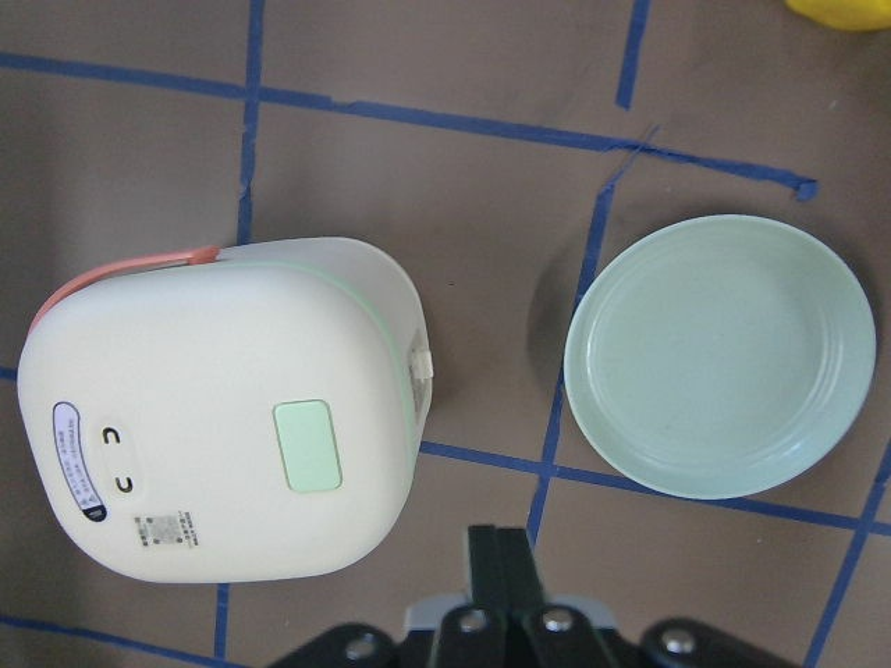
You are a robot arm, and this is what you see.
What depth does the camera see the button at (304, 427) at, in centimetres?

around 29.2 cm

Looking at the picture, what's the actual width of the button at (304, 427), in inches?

around 1.0 in

